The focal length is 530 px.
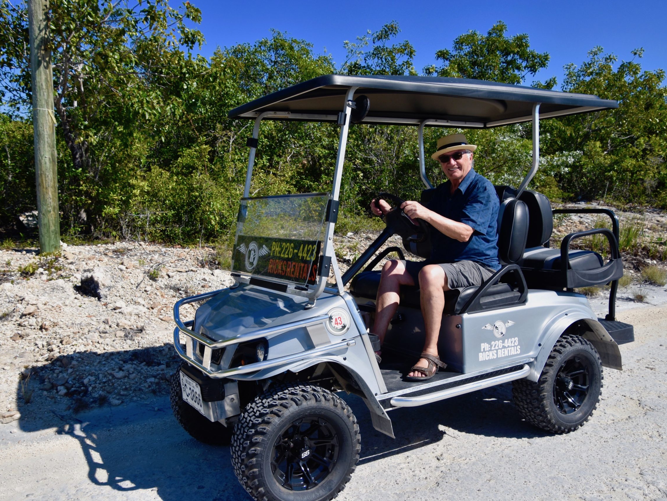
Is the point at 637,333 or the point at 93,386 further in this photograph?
the point at 637,333

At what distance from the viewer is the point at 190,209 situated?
8.62m

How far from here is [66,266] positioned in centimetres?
630

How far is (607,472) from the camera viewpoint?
10.2 ft

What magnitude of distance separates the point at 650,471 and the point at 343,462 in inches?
71.6

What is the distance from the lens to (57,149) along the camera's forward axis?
7.99 metres

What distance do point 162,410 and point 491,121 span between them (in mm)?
3565

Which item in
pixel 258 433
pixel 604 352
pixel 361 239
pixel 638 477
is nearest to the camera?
pixel 258 433

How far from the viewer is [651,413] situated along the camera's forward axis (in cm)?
394

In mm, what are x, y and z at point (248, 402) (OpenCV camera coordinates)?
(-494, 878, 3042)

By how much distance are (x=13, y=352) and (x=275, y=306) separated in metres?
3.03

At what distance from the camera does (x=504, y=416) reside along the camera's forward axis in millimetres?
4034

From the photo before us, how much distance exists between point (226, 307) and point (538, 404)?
2.15 metres

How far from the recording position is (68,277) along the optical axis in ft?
19.7

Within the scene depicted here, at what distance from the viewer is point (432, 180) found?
37.8 feet

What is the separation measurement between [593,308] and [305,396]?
564 centimetres

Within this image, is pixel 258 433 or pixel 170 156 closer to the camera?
pixel 258 433

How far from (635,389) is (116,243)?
6.89 metres

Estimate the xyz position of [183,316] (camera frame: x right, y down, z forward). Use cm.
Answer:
(-162, 71, 563)

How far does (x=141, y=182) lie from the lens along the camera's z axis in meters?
8.32

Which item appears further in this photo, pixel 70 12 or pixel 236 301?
pixel 70 12

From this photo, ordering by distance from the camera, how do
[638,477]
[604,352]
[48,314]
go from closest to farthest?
1. [638,477]
2. [604,352]
3. [48,314]

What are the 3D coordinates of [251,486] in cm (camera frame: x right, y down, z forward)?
(-40, 114, 255)
